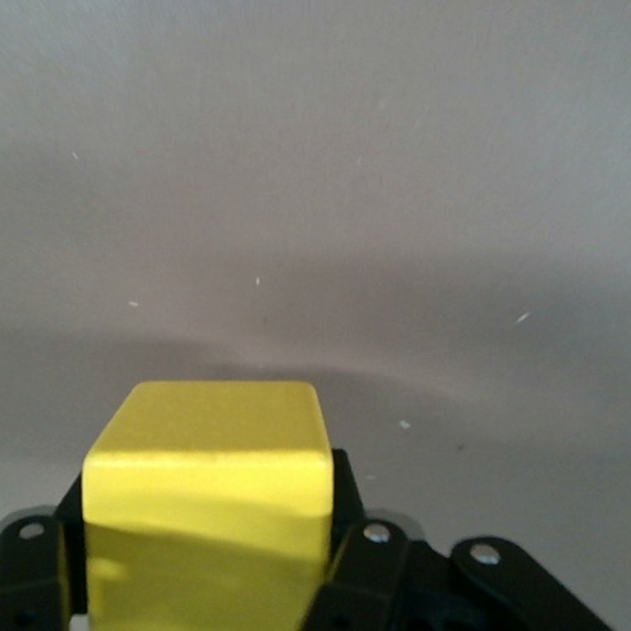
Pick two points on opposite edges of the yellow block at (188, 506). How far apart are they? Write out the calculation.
Real span ≈ 5.1 cm
Edge pixels: (83, 506), (330, 506)
Span in pixels = 330 - 83 = 247 px
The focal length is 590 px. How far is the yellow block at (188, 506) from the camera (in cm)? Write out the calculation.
Depth = focal length · real span / span in pixels = 590 · 5.1 / 247 = 12.2 cm
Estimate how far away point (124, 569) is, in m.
0.122
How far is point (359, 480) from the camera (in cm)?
21.9
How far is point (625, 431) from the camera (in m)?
0.210
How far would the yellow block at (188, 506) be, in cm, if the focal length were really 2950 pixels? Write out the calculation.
Depth = focal length · real span / span in pixels = 2950 · 5.1 / 247 = 60.9 cm
